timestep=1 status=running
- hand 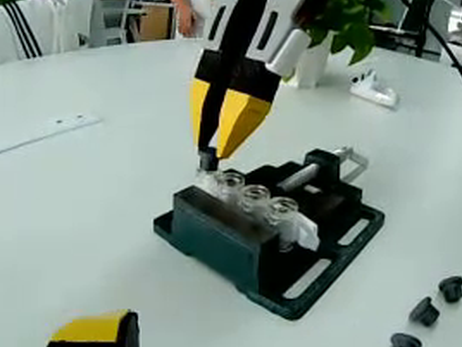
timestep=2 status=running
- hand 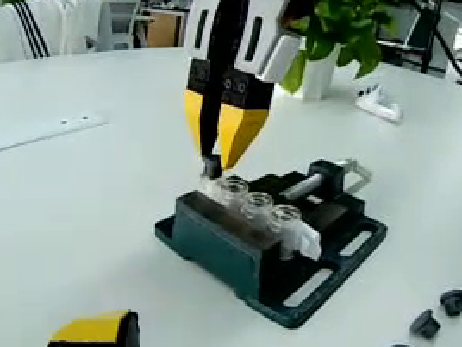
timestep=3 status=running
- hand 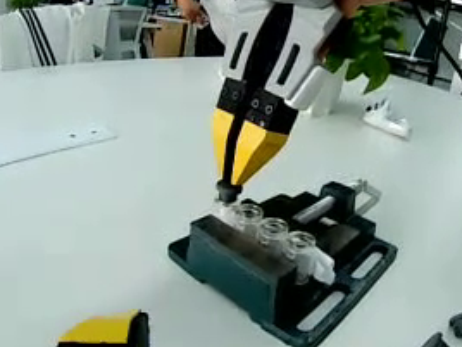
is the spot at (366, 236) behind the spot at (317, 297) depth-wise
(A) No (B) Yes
B
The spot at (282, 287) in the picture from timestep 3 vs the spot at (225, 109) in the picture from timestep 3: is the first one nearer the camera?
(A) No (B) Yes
B
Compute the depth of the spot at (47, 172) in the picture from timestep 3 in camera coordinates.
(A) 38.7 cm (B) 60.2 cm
A
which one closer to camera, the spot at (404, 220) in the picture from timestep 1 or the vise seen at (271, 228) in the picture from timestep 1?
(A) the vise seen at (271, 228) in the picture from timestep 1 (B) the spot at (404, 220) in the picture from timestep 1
A
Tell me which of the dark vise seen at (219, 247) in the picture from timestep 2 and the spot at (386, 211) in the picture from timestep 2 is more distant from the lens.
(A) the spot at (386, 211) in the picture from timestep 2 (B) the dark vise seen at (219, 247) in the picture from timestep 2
A
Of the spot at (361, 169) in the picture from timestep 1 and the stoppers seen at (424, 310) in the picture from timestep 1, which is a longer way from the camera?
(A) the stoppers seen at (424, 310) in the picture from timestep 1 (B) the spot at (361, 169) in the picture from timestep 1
B
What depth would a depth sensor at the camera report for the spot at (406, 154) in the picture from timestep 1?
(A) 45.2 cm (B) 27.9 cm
A
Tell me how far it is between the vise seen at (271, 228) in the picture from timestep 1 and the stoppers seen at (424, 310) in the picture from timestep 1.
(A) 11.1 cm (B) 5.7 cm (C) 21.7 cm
A
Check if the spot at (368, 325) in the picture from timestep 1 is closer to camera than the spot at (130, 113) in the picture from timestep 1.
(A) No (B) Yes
B
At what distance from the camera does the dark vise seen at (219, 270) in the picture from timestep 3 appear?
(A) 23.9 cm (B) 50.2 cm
A
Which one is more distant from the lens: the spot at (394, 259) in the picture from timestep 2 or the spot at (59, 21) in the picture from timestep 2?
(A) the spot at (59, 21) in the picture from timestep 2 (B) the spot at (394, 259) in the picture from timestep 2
A
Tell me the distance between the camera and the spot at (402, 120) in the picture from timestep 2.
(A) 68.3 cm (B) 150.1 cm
A
